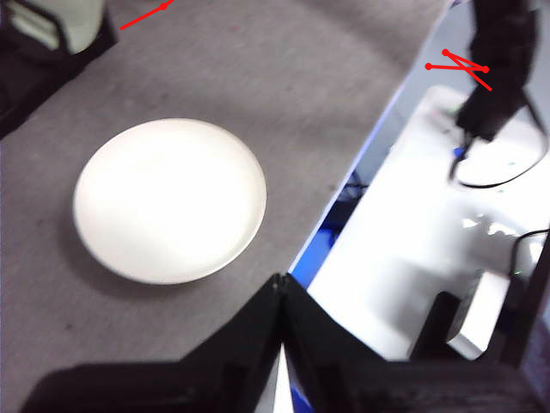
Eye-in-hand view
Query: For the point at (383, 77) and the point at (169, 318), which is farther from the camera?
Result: The point at (383, 77) is further away.
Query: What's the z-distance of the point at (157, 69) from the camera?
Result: It's roughly 52.8 centimetres from the lens.
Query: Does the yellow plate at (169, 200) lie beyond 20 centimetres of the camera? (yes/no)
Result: Yes
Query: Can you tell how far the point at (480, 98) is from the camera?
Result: I'd say 49.8 centimetres.
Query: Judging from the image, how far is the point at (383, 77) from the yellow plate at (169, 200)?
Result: Roughly 35.2 centimetres.
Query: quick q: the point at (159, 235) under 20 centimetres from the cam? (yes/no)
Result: No
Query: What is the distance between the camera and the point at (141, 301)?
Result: Close to 39.8 centimetres.
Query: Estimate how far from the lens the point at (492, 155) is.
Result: Roughly 53.5 centimetres from the viewpoint.
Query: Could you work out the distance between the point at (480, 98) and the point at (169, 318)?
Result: The distance is about 45.5 centimetres.
